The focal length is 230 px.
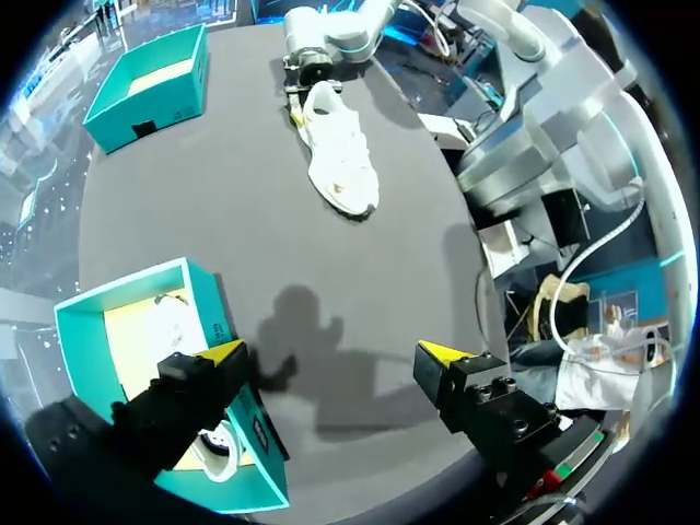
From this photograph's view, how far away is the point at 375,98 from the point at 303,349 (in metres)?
0.672

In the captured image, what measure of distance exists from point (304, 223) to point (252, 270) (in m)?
0.128

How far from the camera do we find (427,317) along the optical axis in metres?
0.447

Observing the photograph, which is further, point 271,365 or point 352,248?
point 352,248

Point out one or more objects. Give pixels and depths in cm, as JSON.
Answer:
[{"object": "box wall", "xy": [220, 318], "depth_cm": 31.0}, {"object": "table", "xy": [246, 208], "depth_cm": 39.4}]

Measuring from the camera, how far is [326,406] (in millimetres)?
358

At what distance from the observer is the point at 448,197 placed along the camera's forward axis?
0.536 meters

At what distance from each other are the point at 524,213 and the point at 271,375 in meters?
1.197

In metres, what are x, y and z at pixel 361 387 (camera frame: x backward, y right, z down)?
(-0.383, 0.035, 0.232)

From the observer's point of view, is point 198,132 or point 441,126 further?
point 441,126

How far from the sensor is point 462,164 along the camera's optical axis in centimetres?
83.9

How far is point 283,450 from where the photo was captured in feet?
1.033

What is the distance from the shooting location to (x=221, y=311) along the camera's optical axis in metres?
0.334

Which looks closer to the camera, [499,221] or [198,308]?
[198,308]

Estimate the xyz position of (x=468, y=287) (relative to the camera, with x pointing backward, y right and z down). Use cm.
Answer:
(-49.4, 30.2, 6.0)

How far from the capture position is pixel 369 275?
1.419 ft

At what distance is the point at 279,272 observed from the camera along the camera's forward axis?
0.388 meters

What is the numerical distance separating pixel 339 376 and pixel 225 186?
0.413 m
